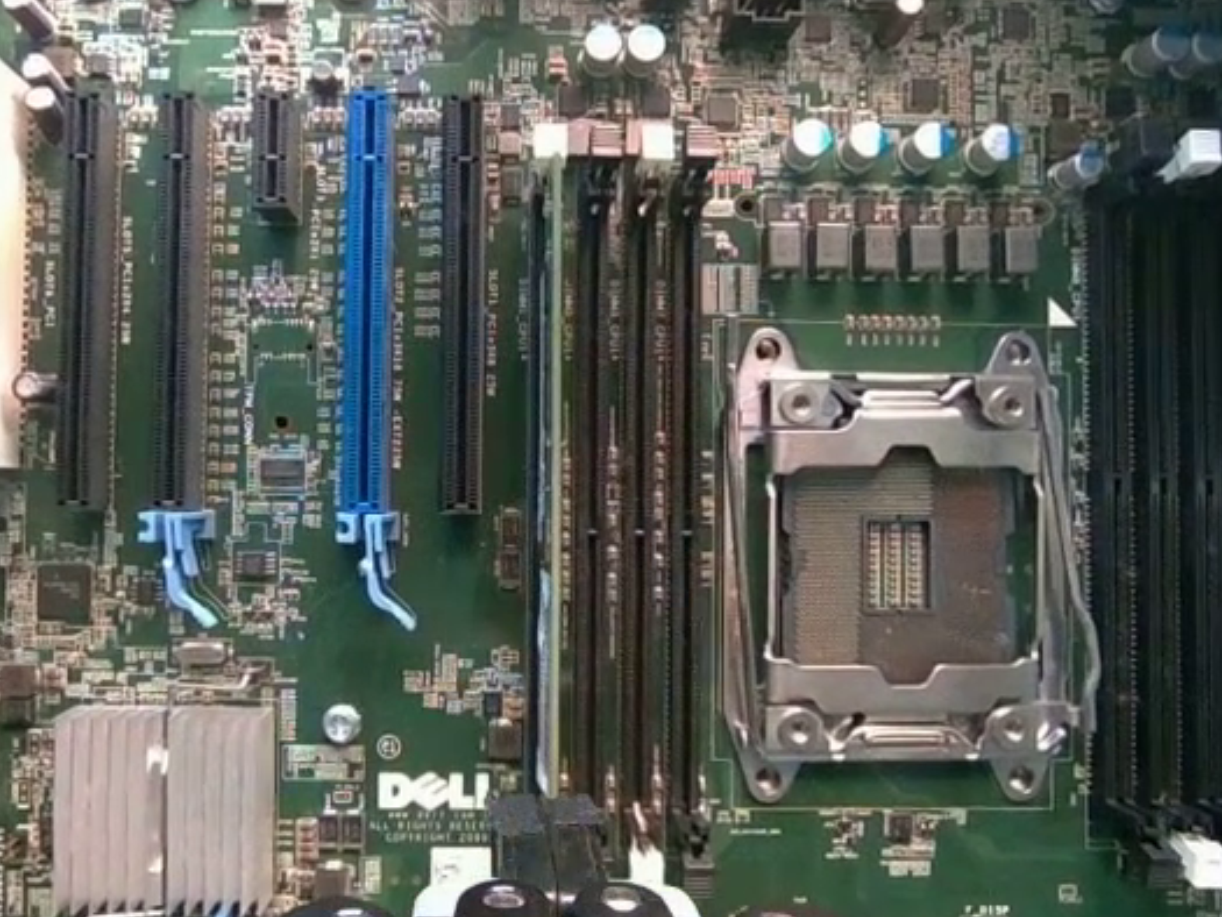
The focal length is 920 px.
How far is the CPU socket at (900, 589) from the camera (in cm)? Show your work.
Real span ≈ 8.3 cm
Edge pixels: (898, 376), (902, 760)
Apparent span = sqrt((902 - 898)^2 + (760 - 376)^2) = 384 px
Distance from the camera = focal length * real span / apparent span = 920 * 8.3 / 384 = 19.9 cm
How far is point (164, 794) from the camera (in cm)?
19.2
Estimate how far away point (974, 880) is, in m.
0.201
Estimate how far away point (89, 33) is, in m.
0.205
